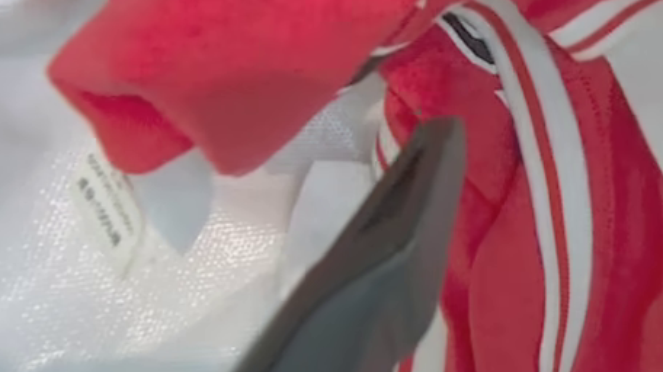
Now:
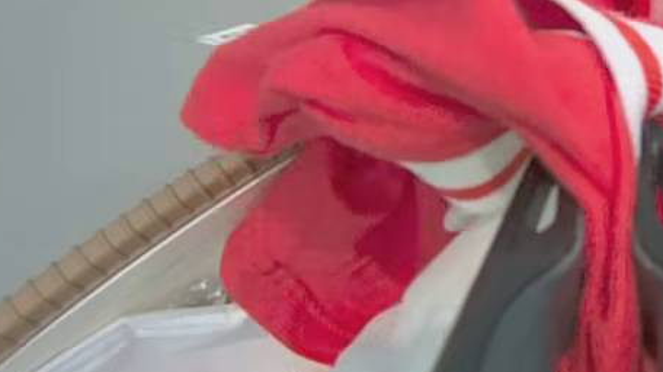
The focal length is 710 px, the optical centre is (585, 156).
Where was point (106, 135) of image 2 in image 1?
out of view
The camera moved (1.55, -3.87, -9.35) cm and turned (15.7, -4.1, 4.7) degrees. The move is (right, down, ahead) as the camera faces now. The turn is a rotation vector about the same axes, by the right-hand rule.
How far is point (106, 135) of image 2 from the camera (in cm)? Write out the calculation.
In image 1: out of view, so can't triangulate
Depth ~ 34.5 cm
